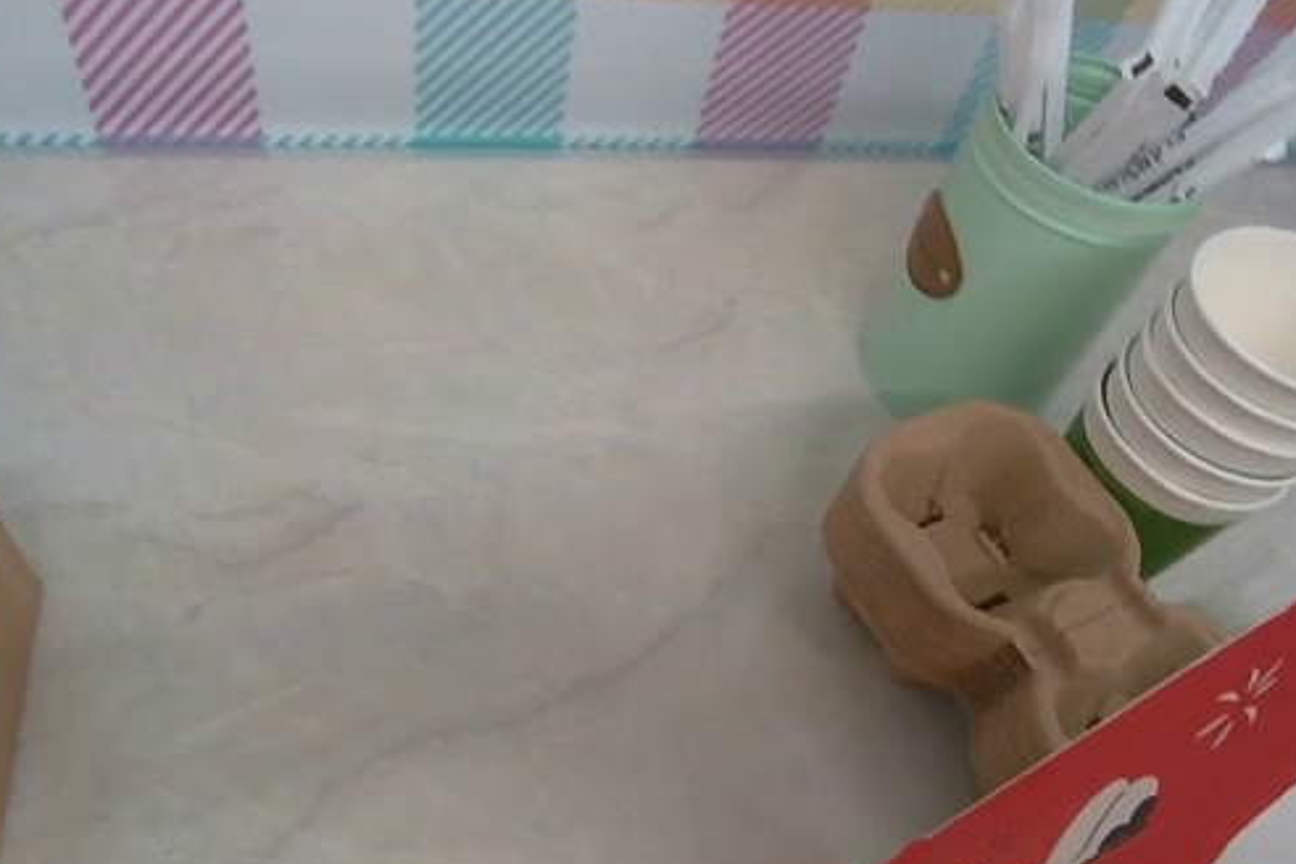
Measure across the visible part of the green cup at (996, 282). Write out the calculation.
True span ~ 9.6 cm
Edge pixels: (911, 238), (1093, 334)
Span in pixels = sqrt((1093 - 911)**2 + (334 - 238)**2) = 206 px
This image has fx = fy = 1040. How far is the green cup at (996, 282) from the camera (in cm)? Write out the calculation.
Depth = focal length * true span / span in pixels = 1040 * 9.6 / 206 = 48.5 cm
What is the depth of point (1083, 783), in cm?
24.7
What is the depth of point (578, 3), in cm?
56.4
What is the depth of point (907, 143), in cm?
69.5
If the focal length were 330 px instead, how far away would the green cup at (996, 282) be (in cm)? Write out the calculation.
Depth = focal length * true span / span in pixels = 330 * 9.6 / 206 = 15.4 cm
